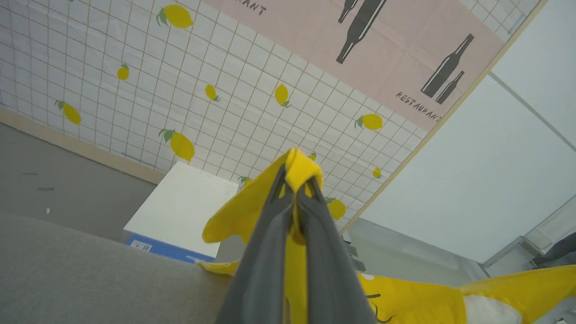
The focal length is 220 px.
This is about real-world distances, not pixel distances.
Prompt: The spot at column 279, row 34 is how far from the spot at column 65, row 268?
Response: about 56.4 cm

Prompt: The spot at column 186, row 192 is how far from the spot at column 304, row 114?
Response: about 41.4 cm

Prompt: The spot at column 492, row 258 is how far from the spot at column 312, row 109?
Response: about 158.8 cm

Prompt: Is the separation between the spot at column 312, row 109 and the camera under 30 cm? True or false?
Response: false

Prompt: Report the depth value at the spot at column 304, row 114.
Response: about 64.0 cm

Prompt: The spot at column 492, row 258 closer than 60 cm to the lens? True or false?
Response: false

